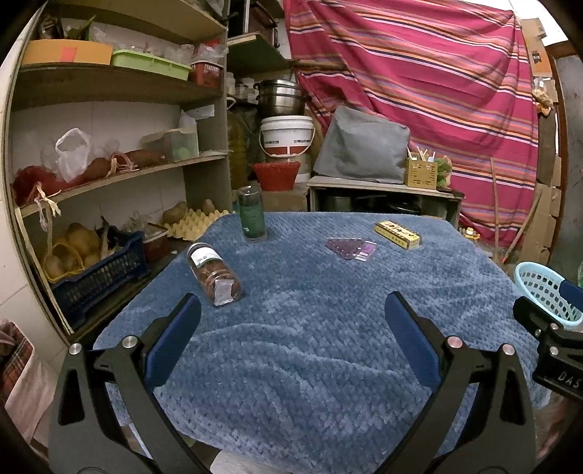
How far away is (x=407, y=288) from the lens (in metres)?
0.327

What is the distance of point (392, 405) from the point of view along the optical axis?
0.151 metres

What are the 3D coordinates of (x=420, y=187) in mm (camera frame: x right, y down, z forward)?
(599, -208, 913)

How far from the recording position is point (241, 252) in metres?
0.484

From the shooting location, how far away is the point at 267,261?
441mm

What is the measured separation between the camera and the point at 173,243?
753mm

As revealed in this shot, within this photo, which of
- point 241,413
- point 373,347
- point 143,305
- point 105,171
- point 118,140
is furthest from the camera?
point 118,140

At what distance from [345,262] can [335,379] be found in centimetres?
25.7

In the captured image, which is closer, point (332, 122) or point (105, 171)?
point (105, 171)

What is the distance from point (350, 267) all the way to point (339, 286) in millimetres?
66

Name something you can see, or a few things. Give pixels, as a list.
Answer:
- toppled clear plastic jar (215,274)

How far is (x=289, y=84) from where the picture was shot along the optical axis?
102.7 cm

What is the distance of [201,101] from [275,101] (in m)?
0.408

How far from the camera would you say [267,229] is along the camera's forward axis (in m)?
0.590

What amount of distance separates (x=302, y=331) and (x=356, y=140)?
37.65 inches

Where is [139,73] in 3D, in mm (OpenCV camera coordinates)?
(-415, -433, 392)

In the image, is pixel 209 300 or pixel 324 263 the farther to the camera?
pixel 324 263

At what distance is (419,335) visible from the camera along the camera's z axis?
7.1 centimetres
